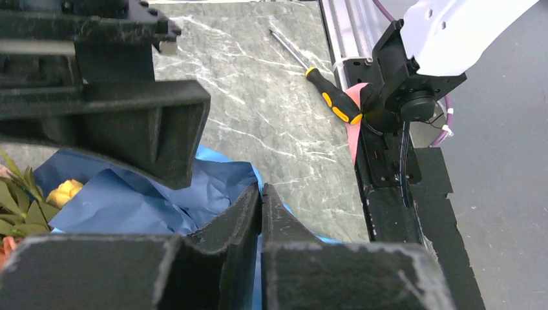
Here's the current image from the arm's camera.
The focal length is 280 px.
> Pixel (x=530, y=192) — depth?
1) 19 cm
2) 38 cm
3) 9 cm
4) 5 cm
2
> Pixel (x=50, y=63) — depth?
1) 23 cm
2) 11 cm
2
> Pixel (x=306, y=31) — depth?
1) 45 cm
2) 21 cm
1
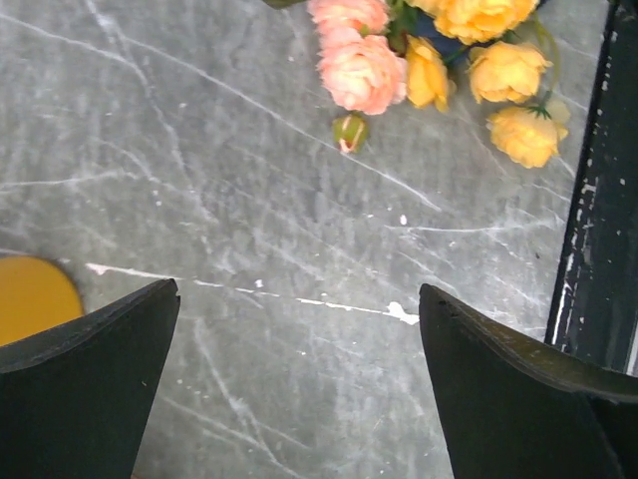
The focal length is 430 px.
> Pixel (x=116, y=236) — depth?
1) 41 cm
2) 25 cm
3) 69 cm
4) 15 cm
1
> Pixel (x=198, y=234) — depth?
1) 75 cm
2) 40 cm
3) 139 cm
2
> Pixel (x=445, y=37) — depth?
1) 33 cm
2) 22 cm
1
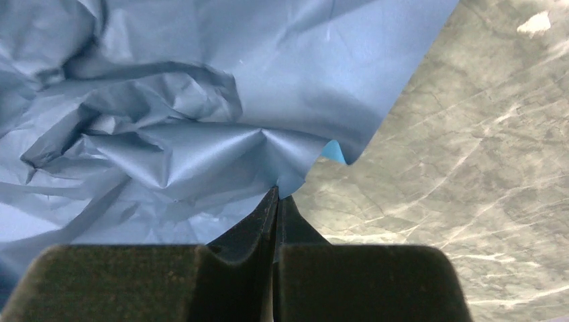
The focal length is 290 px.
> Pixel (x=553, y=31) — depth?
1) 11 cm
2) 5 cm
1
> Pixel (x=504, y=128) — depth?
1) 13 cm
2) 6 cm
1
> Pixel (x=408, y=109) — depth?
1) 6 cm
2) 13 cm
2
